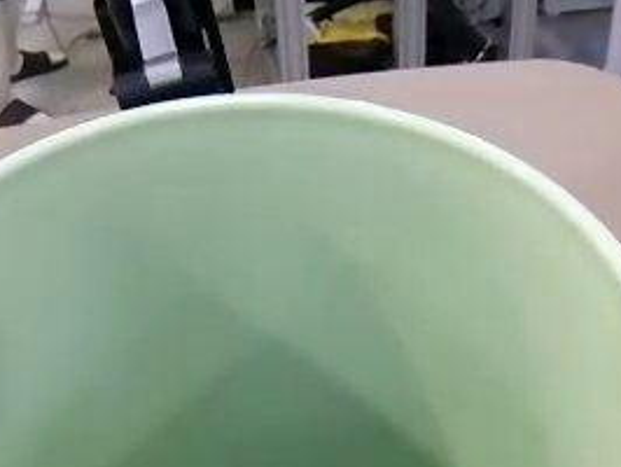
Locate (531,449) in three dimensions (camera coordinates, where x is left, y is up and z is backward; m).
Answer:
(-0.032, -0.030, -0.117)

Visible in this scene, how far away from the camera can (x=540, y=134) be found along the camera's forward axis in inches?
18.14

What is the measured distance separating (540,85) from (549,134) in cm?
5.7

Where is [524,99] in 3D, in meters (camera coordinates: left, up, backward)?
(-0.127, 0.082, -0.493)

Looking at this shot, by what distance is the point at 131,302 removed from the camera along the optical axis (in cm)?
12.8

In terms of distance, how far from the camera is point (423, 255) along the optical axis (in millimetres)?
123

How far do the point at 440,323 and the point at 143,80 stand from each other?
13.5cm

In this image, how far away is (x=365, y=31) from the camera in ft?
6.637

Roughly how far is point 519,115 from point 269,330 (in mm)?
371

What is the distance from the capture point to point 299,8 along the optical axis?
5.967 ft

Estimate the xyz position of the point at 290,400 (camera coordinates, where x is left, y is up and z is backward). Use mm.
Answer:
(3, -29, -144)

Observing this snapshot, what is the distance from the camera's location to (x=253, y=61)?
2.429 meters

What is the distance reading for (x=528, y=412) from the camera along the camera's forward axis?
0.381 feet

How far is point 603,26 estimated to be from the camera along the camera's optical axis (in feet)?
8.800

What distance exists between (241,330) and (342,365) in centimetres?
1.8

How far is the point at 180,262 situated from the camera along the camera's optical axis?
12.9 centimetres
